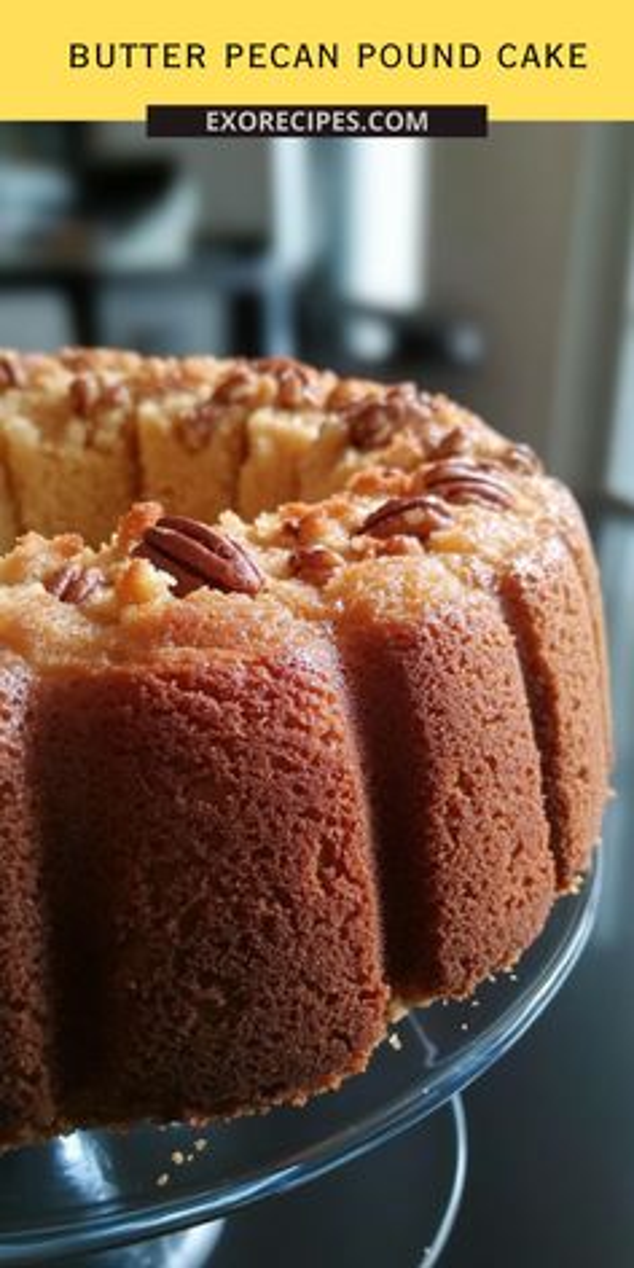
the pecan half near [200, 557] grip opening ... 1.6 centimeters.
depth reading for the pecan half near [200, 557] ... 45.3 centimeters.
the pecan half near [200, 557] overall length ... 2.7 centimeters.
